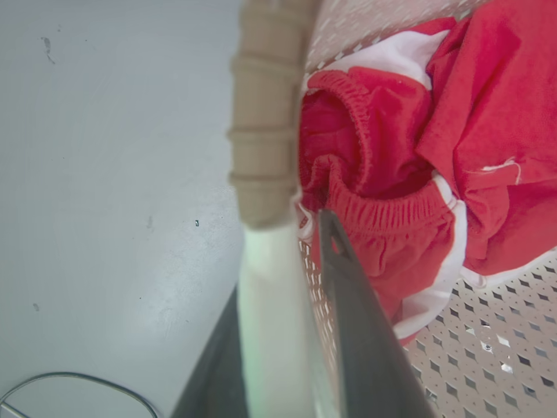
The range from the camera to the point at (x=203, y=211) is 421 mm.
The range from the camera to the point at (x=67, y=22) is 392 mm.
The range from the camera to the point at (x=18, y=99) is 416 mm.
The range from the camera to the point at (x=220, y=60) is 400 mm.
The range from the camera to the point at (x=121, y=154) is 430 mm.
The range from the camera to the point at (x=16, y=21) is 392 mm.
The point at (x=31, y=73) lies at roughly 408 mm from the camera.
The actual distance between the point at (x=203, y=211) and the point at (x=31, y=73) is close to 301 mm.
